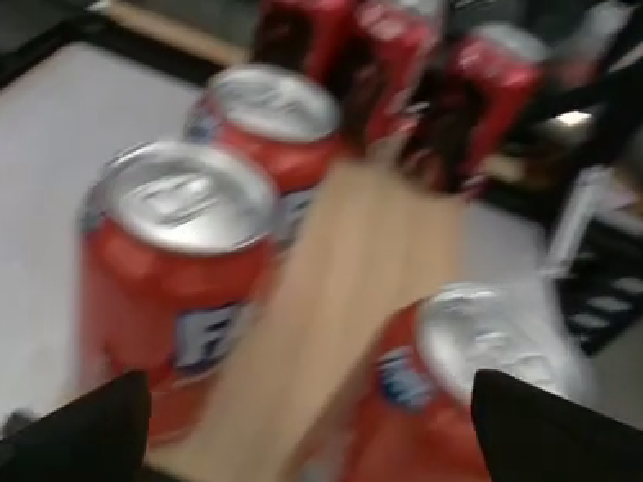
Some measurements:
I wonder which is closer to the gripper fingertips, the red canned beverage at pixel 393,466 or the red can at pixel 396,35. Reply in plain English.
=> Pretty sure it's the red canned beverage.
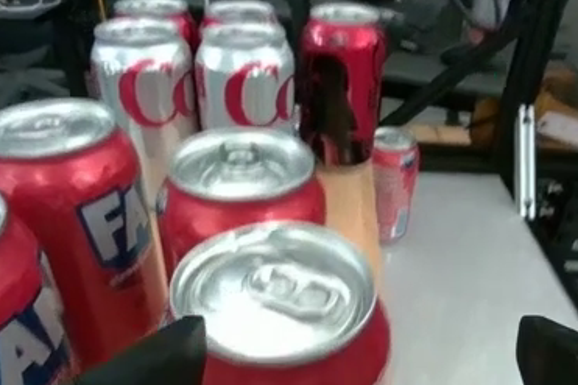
I wonder which is closer to the gripper fingertips, the silver can at pixel 246,70 or the red can at pixel 343,42. Reply in plain English.
=> Pretty sure it's the silver can.
